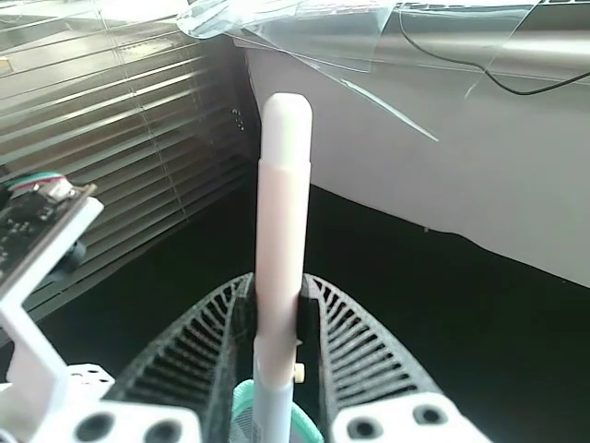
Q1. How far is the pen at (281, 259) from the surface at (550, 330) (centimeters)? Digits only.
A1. 48

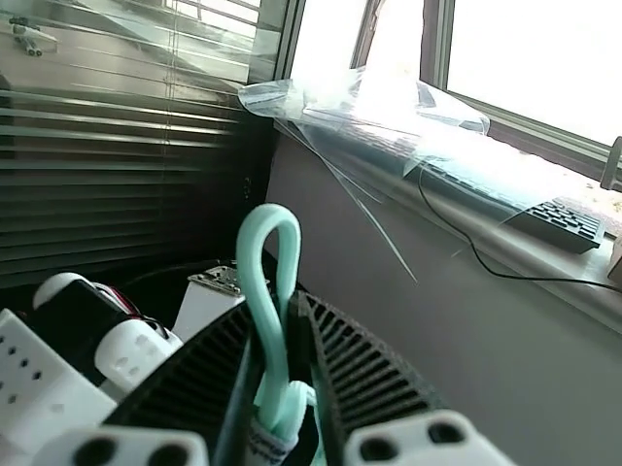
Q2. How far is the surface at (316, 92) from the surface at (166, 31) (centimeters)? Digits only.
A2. 22

